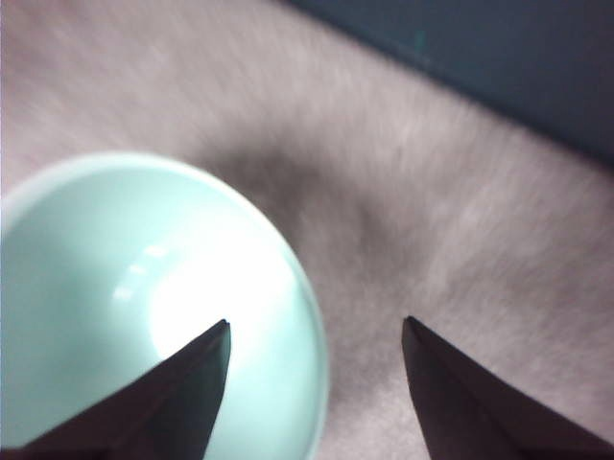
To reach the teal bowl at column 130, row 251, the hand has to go left.
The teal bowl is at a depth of 17.2 cm.
